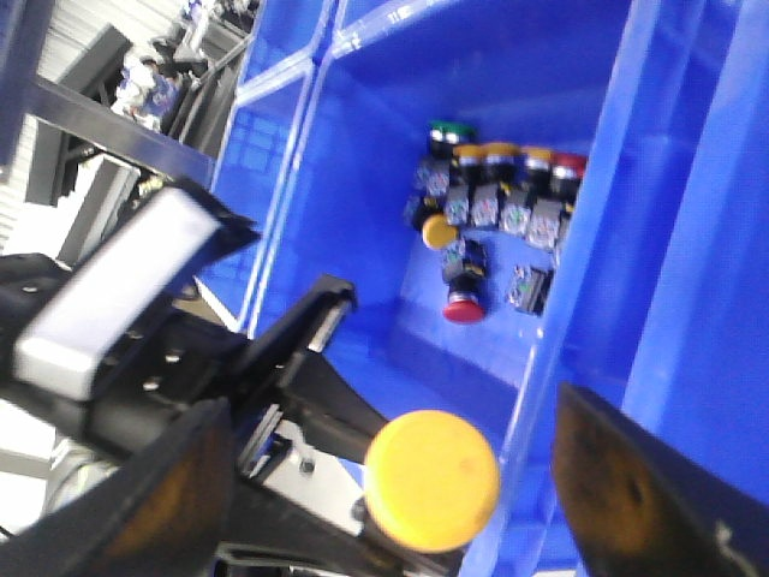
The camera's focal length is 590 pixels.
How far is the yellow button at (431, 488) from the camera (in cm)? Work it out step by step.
Actual size ~ 3.8 cm
Opposite edges: (431, 410), (431, 552)
Apparent size = 552 - 410 = 142 px
Distance = focal length * actual size / apparent size = 590 * 3.8 / 142 = 15.8 cm
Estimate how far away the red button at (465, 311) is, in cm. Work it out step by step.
Actual size ~ 3.7 cm
Opposite edges: (443, 311), (484, 311)
Apparent size = 484 - 443 = 41 px
Distance = focal length * actual size / apparent size = 590 * 3.7 / 41 = 53.2 cm
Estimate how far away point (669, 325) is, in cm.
19.5
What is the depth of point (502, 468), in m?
0.250
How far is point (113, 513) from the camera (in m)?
0.076
